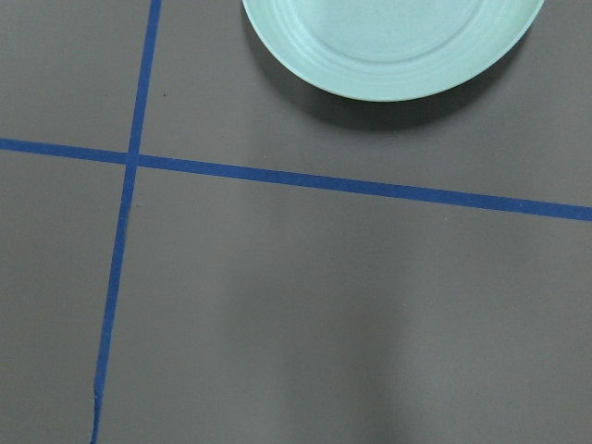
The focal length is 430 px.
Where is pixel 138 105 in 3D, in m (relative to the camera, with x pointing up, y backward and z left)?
(0.099, -0.367, 0.136)

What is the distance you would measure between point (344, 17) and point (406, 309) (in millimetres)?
234

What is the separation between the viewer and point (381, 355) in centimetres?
33.1

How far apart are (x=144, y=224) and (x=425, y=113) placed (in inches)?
9.73

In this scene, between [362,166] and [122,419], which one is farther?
[122,419]

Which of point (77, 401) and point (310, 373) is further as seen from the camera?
point (77, 401)

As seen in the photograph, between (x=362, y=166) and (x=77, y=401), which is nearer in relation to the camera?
(x=362, y=166)

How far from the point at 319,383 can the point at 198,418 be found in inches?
4.17

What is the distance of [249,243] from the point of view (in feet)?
1.145

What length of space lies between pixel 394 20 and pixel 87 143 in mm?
277

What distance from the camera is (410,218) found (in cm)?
33.0

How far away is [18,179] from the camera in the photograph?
0.383 m

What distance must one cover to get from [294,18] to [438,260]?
22.0 cm

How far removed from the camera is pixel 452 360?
32.3 centimetres

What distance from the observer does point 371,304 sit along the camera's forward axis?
1.093 feet

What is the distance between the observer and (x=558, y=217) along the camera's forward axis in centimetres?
31.3

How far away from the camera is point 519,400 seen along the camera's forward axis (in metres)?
0.314

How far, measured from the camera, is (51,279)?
0.375 m

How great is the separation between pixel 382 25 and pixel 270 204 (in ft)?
0.542

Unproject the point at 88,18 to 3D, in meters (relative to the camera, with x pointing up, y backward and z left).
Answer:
(0.179, -0.377, 0.184)

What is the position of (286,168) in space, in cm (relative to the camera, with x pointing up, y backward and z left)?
(4.2, -34.6, 0.8)
